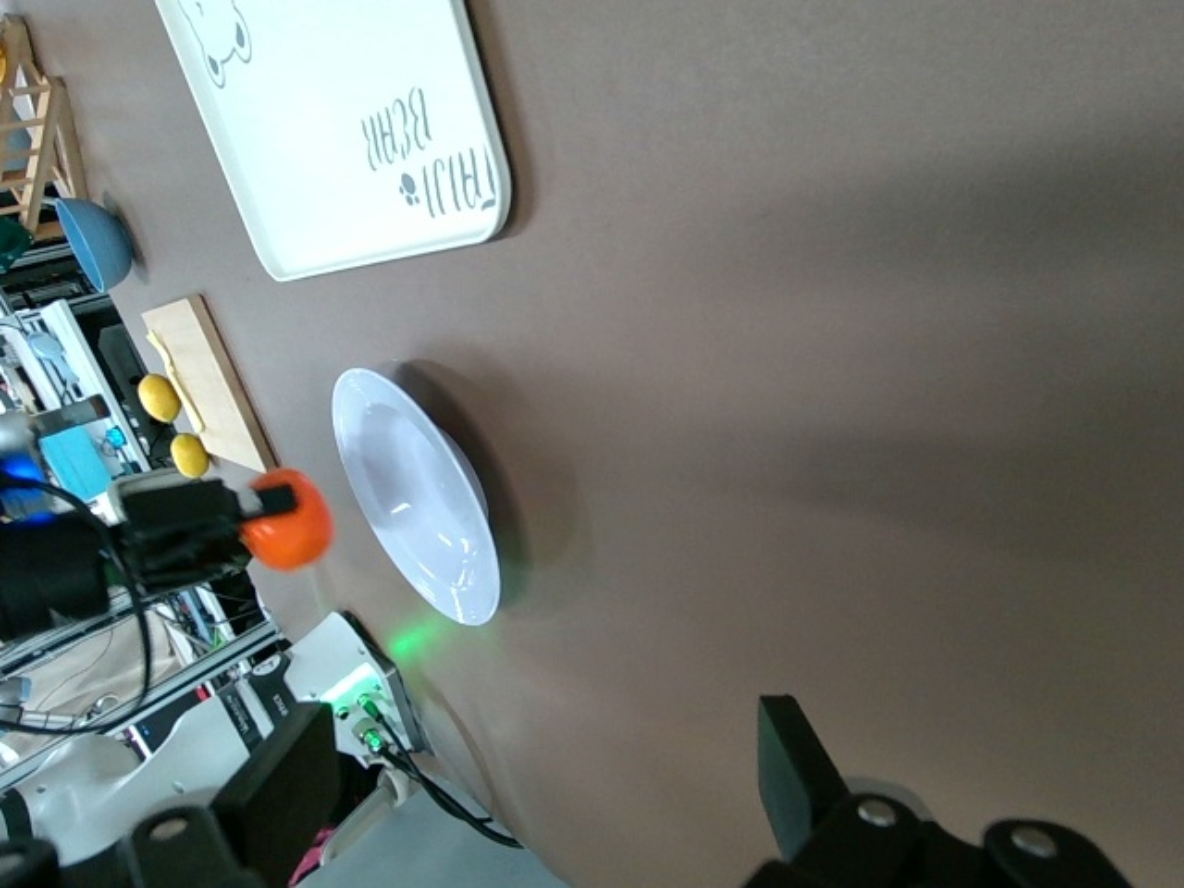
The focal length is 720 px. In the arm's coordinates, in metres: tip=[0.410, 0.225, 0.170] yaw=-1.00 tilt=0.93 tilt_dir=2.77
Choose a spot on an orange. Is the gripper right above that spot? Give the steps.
Orange: at (287, 520)
Spot straight below the gripper: (905, 425)
Offset right in the picture ≈ -0.366 m
Offset up in the picture ≈ -0.200 m
Picture right, in the arm's axes = (cos(yaw), sin(yaw)) = (cos(-1.00), sin(-1.00)) = (0.540, -0.841)
Picture up, in the arm's axes = (-sin(yaw), cos(yaw)) = (0.841, 0.540)
Move = offset right * picture right + offset up * picture up = -0.366 * (0.540, -0.841) + (-0.200) * (0.841, 0.540) = (-0.366, 0.200) m
Target = tip + move = (0.410, 0.225) + (-0.366, 0.200) = (0.044, 0.425) m
Distance to move = sqrt((-0.366)^2 + 0.200^2) = 0.417 m
Lined up (within 0.02 m)? 0.417 >= 0.02, so no
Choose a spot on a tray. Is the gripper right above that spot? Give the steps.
Tray: at (333, 132)
Spot straight below the gripper: (905, 425)
Offset right in the picture ≈ -0.402 m
Offset up in the picture ≈ 0.047 m
Picture right, in the arm's axes = (cos(yaw), sin(yaw)) = (cos(-1.00), sin(-1.00)) = (0.540, -0.841)
Picture up, in the arm's axes = (-sin(yaw), cos(yaw)) = (0.841, 0.540)
Move = offset right * picture right + offset up * picture up = -0.402 * (0.540, -0.841) + 0.047 * (0.841, 0.540) = (-0.178, 0.363) m
Target = tip + move = (0.410, 0.225) + (-0.178, 0.363) = (0.232, 0.588) m
Distance to move = sqrt((-0.178)^2 + 0.363^2) = 0.404 m
Lined up (within 0.02 m)? 0.404 >= 0.02, so no
